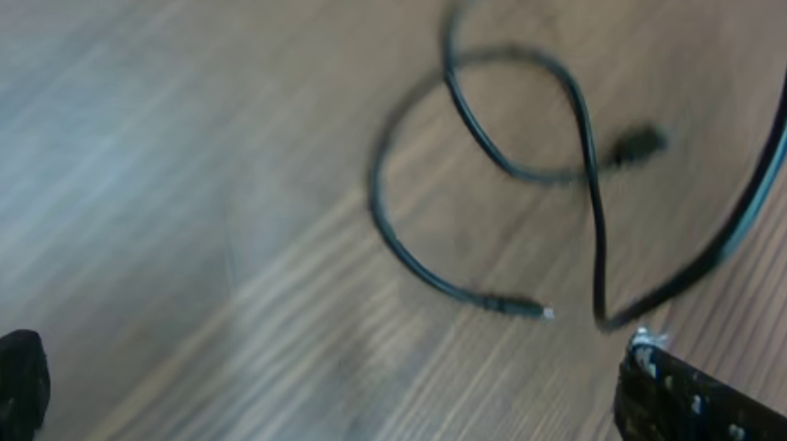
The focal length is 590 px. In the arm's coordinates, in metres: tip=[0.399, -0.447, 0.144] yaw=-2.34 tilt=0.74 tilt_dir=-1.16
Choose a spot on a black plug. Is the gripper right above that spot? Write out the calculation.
Black plug: pixel (640, 143)
Going straight down, the gripper lands at: (212, 321)
Error right in the picture ≈ 0.228 m
Error up in the picture ≈ 0.094 m
Picture right, in the arm's axes = (cos(yaw), sin(yaw)) = (cos(-2.34), sin(-2.34)) = (-0.696, -0.718)
Picture up, in the arm's axes = (-sin(yaw), cos(yaw)) = (0.718, -0.696)
Move = error right · picture right + error up · picture up = 0.228 · (-0.696, -0.718) + 0.094 · (0.718, -0.696) = (-0.091, -0.229) m
Goal = tip + move = (0.399, -0.447) + (-0.091, -0.229) = (0.308, -0.676) m
Distance to move = √((-0.091)² + (-0.229)²) = 0.246 m
Lined up (within 0.02 m)? 0.246 ≥ 0.02, so no
